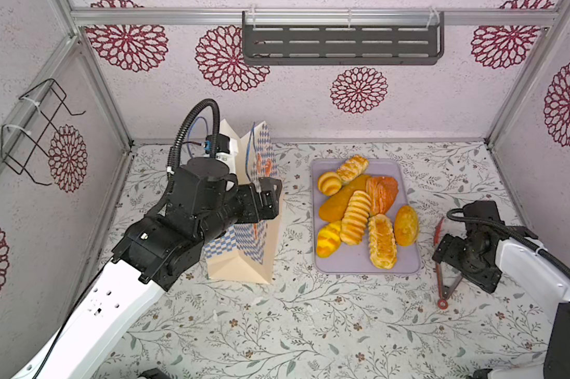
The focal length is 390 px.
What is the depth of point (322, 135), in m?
1.274
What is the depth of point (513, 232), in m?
0.647
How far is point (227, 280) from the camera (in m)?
0.940
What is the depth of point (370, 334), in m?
0.862
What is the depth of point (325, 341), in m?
0.851
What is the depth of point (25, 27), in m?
0.809
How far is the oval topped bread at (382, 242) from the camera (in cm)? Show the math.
True size ~ 14.4 cm
Edges: (380, 214), (384, 270)
Apparent size = sqrt((384 - 380)**2 + (270 - 214)**2) = 56 px
Distance = focal length * true size / apparent size = 390 * 14.4 / 56 = 100.3 cm
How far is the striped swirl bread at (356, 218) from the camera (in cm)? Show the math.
True size ~ 14.6 cm
Edges: (348, 245), (364, 191)
Apparent size = sqrt((364 - 348)**2 + (245 - 191)**2) = 56 px
Distance = focal length * true size / apparent size = 390 * 14.6 / 56 = 101.7 cm
